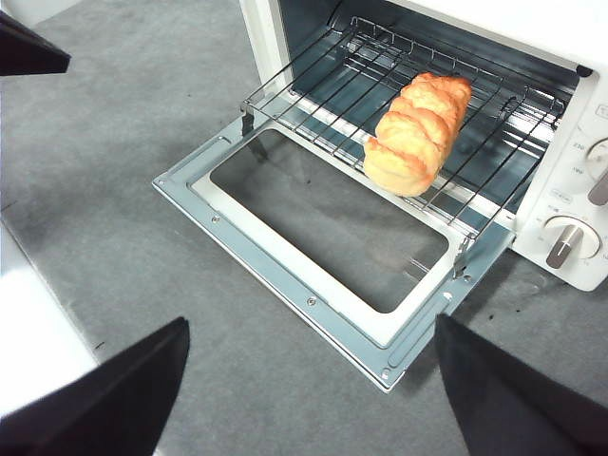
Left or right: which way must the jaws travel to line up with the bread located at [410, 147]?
right
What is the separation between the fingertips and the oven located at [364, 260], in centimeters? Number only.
27.5
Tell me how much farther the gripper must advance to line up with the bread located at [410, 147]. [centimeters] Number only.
19.8
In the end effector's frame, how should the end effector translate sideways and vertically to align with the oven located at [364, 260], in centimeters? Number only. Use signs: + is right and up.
[4.8, -10.0]
